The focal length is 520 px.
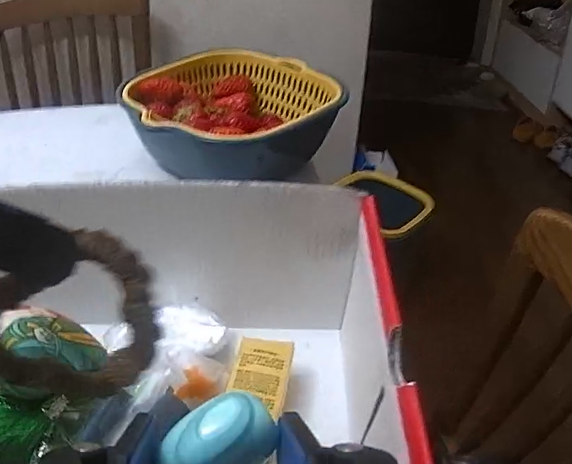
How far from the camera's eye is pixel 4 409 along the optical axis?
0.726 feet

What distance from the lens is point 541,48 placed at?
2.340 metres

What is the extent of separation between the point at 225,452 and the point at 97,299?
23.6 cm

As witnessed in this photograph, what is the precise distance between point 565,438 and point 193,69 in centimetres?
114.6

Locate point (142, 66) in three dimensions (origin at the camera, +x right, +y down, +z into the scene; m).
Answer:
(-0.318, -0.389, 1.153)

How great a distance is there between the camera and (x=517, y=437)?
50.3cm

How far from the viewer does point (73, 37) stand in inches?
44.46

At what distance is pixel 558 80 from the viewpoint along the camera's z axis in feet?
7.350

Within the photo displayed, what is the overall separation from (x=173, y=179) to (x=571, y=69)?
2299mm

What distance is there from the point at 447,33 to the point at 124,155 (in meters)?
2.835

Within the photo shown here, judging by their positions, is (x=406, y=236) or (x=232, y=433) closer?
(x=232, y=433)

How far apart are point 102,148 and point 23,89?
83.8 centimetres

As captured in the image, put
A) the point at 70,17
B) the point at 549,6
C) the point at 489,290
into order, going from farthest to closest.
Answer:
1. the point at 549,6
2. the point at 489,290
3. the point at 70,17

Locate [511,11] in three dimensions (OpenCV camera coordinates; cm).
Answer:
(129.2, -127.4, 263.5)

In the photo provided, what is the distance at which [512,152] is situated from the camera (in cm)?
223.7

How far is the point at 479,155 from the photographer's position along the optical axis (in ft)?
7.129

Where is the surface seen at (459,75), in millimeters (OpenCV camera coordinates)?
(956, -866, 2709)

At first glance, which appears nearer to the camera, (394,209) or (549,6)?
(394,209)

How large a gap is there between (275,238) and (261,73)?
288mm

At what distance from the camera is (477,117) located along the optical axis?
2476mm

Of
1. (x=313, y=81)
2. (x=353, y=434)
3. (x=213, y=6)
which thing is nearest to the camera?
(x=353, y=434)

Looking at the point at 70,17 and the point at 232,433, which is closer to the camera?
the point at 232,433

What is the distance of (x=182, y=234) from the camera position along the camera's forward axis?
0.300 m
